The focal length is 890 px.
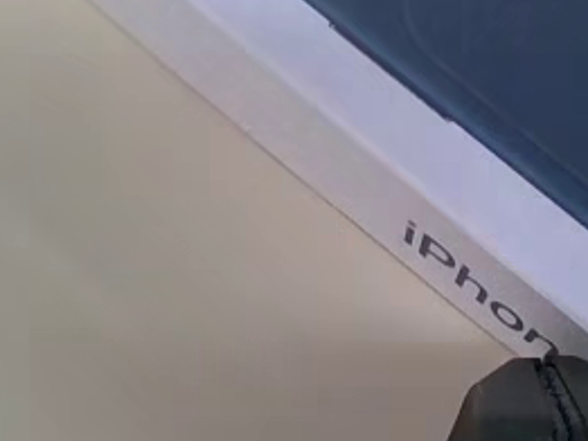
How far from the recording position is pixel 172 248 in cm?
11.2

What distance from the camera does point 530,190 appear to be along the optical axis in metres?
0.08

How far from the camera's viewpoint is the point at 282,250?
0.11m

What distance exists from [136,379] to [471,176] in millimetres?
46

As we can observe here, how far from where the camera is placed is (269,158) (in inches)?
4.57

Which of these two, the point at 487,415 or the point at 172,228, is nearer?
the point at 487,415

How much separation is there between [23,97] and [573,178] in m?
0.07

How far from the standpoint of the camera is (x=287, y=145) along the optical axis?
4.16 inches

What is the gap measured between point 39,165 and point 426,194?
54 millimetres

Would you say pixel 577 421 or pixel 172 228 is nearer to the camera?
pixel 577 421

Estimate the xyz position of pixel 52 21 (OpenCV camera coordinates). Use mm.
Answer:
(-30, -25, 125)

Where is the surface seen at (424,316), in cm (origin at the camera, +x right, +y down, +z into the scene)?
(1.6, 1.2, 10.6)

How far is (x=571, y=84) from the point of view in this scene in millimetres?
86

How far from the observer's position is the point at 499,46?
0.287ft

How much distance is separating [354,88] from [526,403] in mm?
34

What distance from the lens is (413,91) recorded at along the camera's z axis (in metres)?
0.09

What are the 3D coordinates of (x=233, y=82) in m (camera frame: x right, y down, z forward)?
(-0.006, -0.015, 0.102)

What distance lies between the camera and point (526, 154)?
3.32 inches

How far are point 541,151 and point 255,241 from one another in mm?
41
